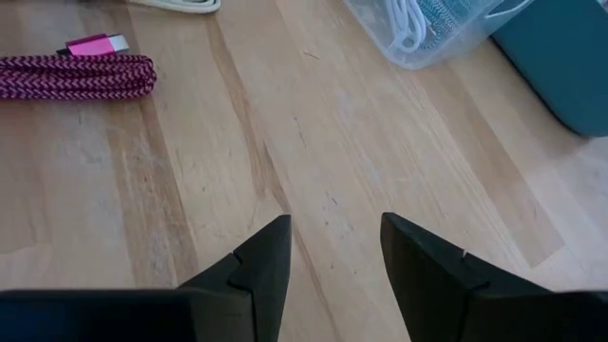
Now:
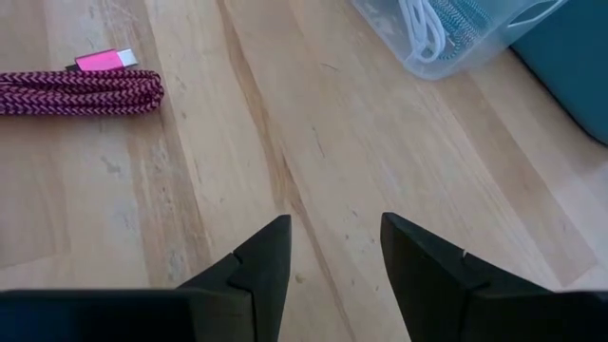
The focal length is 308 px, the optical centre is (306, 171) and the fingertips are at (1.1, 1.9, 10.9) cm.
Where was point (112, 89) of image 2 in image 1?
[105, 74]
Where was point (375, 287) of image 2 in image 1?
[354, 271]
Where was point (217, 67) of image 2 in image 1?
[198, 58]
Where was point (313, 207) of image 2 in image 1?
[293, 195]
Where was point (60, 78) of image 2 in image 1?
[52, 62]
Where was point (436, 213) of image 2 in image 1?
[413, 199]
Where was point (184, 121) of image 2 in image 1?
[165, 111]
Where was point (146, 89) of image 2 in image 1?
[139, 74]
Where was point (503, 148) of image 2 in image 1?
[479, 135]
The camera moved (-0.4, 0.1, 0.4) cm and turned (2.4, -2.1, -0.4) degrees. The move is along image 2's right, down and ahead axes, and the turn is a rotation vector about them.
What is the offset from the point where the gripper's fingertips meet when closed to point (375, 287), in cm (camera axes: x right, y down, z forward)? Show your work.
Match in image 1: (354, 271)
Lens distortion: small
With the camera's turn undone = (354, 271) rotated by (-2.4, 2.1, 0.4) degrees = (366, 287)
Disparity in x = 366 − 375 = -9 px, too small to triangulate
Depth by eye ≈ 14.3 cm
Right of the camera = (x − centre x) × depth / focal length = (375 − 306) × 14.3 / 308 = 3.2 cm
Down from the camera = (y − centre y) × depth / focal length = (287 − 171) × 14.3 / 308 = 5.4 cm
From the fingertips = (right, down, depth) − fingertips = (3.2, 5.4, 14.3) − (1.1, 1.9, 10.9) = (2.1, 3.5, 3.4) cm
Between the fingers? no
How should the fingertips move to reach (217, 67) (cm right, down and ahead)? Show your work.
Match in image 1: (198, 58)
Lens distortion: small
With the camera's turn undone = (198, 58) rotated by (-2.4, 2.1, 0.4) degrees = (213, 73)
Disparity in y = 73 − 67 = 6 px, too small to triangulate
Depth by eye ≈ 17.3 cm
Right of the camera = (x − centre x) × depth / focal length = (217 − 306) × 17.3 / 308 = -5.0 cm
Down from the camera = (y − centre y) × depth / focal length = (67 − 171) × 17.3 / 308 = -5.8 cm
From the fingertips = (right, down, depth) − fingertips = (-5.0, -5.8, 17.3) − (1.1, 1.9, 10.9) = (-6.1, -7.7, 6.4) cm
Between the fingers? no
